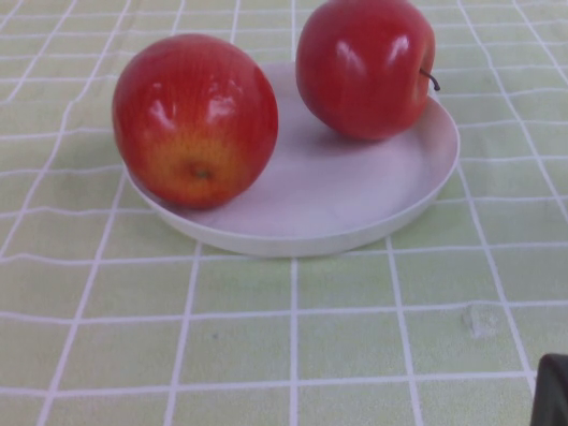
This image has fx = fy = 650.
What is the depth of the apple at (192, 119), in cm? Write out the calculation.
Real span ≈ 8.1 cm
Endpoints: (136, 176), (252, 60)
Apparent span = √((252 − 136)² + (176 − 60)²) = 164 px
Distance from the camera = focal length × real span ÷ apparent span = 650 × 8.1 ÷ 164 = 32.1 cm
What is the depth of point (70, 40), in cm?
51.9
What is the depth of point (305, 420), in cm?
25.7
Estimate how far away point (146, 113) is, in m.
0.298
